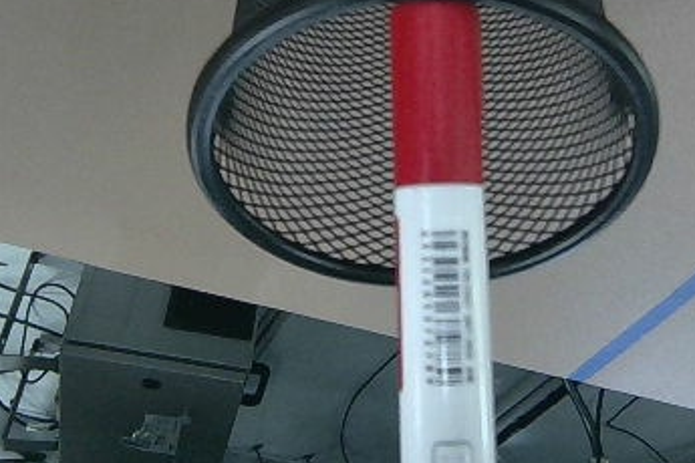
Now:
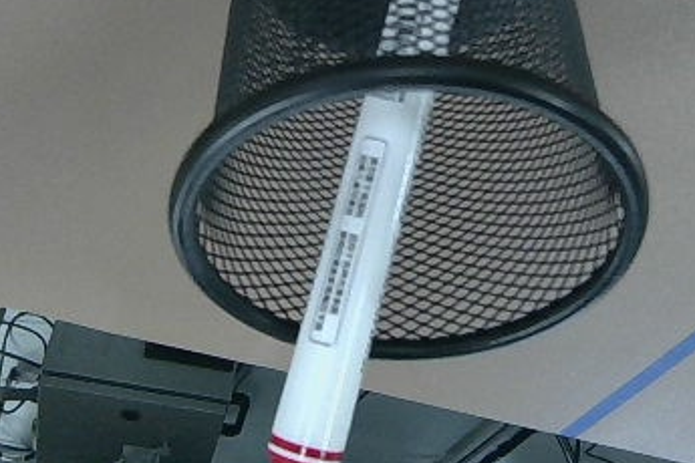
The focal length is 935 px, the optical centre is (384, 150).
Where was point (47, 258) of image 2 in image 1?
[46, 192]
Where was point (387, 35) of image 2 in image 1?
moved
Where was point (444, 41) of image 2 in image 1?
moved
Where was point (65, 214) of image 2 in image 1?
[62, 145]
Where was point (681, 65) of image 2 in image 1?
out of view
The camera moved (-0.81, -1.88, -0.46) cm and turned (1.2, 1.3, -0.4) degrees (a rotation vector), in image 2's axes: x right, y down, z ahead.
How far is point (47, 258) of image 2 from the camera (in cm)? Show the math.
Same point in image 1: (46, 192)
Lens distortion: small
With the camera's turn undone = (46, 192) rotated by (-1.2, -1.3, 0.4) degrees = (21, 210)
Shift in y = 210 - 258 = -48 px
Pixels from centre = 210 - 150 = 60 px
Depth = (focal length * move down - pixels from centre * move ahead) / shift = (935 * (-1.88) - 60 * (-0.46)) / (-48) = (-1757.8 - (-27.6)) / (-48) = -1730.2 / (-48) = 36.0 cm
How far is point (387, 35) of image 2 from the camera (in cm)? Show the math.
Same point in image 1: it moved, so can't triangulate
Depth by eye: about 18.1 cm
